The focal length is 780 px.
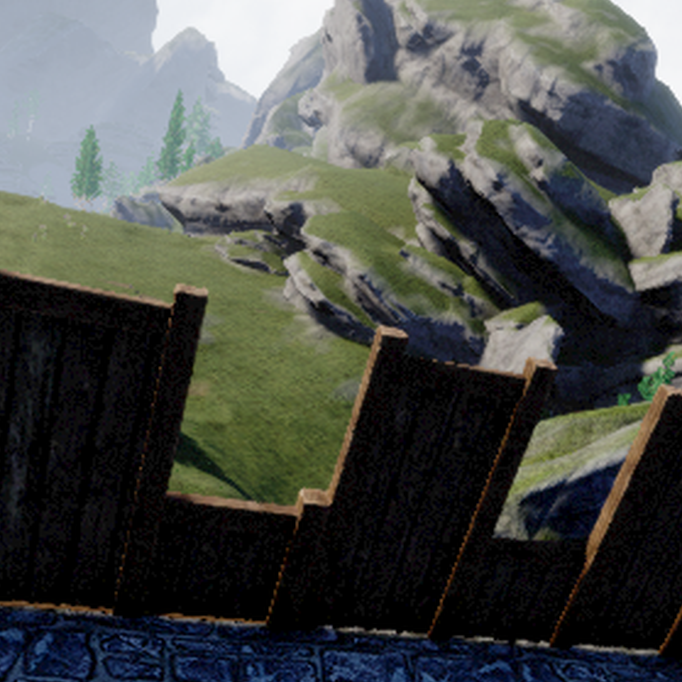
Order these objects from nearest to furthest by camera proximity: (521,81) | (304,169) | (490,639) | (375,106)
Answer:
(490,639) < (304,169) < (521,81) < (375,106)

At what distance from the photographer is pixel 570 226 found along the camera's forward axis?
4984 cm

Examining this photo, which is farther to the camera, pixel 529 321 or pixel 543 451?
pixel 529 321

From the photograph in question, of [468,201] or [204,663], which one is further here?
[468,201]

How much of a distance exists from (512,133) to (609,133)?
22116mm

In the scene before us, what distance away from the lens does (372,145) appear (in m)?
78.0

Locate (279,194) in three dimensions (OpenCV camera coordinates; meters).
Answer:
(-4.80, -12.00, 66.38)

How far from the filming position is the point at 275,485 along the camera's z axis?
37.7 metres

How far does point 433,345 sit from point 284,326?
32.0 feet

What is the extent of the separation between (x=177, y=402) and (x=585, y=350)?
5124cm

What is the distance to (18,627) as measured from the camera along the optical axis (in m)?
4.38

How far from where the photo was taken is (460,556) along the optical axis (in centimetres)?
490

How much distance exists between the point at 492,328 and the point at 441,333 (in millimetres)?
3368

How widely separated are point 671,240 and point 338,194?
25413 millimetres

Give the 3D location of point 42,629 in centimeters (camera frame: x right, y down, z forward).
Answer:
(-165, 162, 440)

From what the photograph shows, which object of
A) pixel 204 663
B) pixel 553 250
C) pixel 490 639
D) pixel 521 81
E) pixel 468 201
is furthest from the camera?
pixel 521 81

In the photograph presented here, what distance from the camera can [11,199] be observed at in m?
61.2

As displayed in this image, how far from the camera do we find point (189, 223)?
2810 inches

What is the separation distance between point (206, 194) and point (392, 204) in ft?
56.9

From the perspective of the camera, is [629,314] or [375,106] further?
[375,106]

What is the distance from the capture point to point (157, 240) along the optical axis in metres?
61.4

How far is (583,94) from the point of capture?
227 ft

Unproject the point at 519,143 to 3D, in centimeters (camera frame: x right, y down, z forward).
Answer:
(1201, -1305, 5213)
